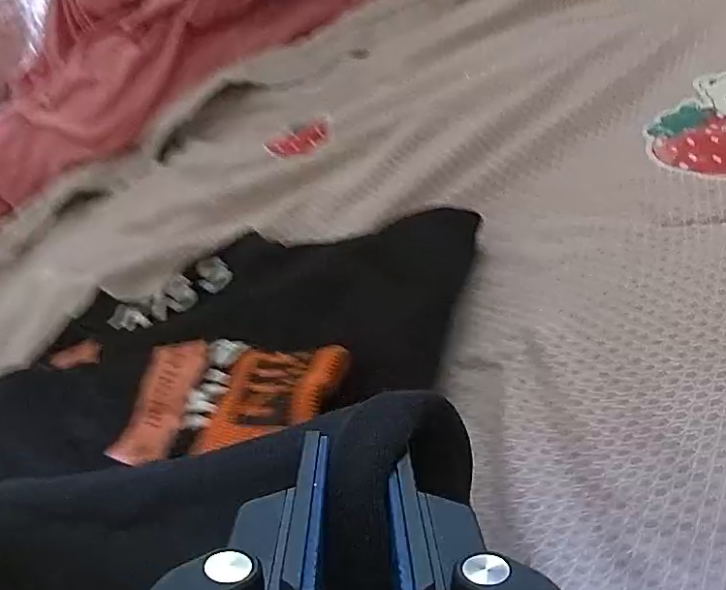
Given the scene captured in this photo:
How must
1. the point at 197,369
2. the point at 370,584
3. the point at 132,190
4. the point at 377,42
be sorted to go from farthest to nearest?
the point at 132,190
the point at 377,42
the point at 197,369
the point at 370,584

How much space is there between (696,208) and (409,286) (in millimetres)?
125

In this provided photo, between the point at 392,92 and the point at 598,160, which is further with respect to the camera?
the point at 392,92

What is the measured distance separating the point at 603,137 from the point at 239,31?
45.3cm

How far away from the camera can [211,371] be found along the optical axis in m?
0.27

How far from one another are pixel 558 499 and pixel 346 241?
0.18 meters

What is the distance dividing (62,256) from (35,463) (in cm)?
31.7

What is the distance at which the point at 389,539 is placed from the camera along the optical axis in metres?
0.09

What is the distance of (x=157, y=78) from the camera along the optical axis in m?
0.58

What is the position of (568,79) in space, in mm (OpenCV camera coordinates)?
(122, -128, 324)

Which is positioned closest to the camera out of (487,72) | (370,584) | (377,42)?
(370,584)

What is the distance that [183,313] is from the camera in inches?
13.28

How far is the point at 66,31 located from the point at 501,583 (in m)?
0.84

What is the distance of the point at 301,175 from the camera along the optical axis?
1.288ft

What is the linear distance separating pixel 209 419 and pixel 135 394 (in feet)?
0.25

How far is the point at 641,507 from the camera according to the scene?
148mm

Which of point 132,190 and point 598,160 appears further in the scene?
point 132,190

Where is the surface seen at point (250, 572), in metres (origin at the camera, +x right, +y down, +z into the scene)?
(-0.015, 0.038, 0.075)

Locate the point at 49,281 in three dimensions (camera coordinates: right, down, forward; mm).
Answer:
(-298, -14, 513)

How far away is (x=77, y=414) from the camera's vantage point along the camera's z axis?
0.30 m

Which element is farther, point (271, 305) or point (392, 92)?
point (392, 92)

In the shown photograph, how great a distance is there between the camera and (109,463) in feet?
0.85

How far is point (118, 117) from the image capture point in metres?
0.60
